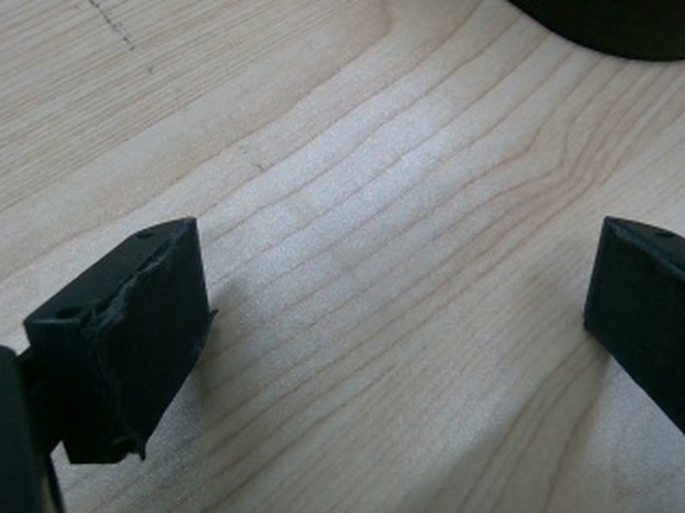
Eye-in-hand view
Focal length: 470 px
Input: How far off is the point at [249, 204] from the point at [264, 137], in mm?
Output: roughly 19 millimeters
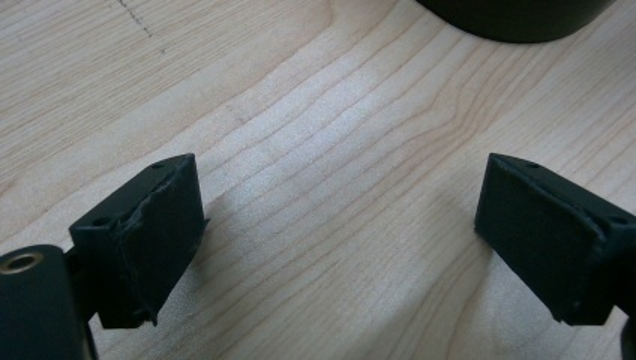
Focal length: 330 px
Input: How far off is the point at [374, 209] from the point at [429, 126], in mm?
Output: roughly 37 millimeters
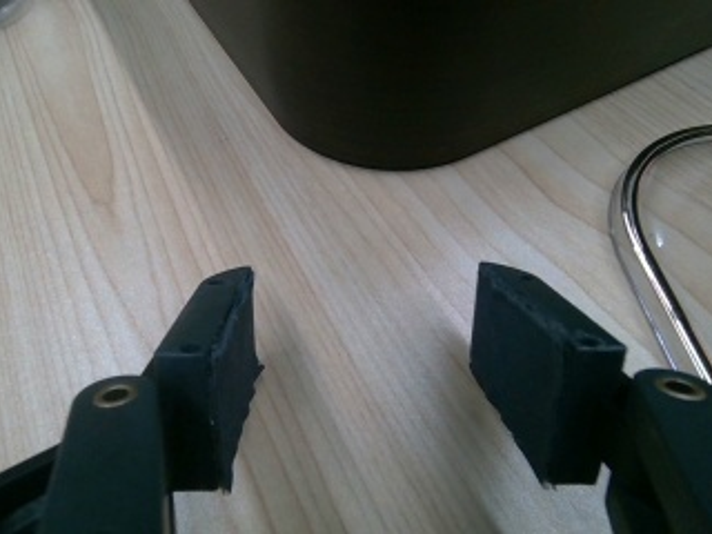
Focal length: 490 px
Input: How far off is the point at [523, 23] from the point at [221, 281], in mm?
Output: roughly 87 millimeters
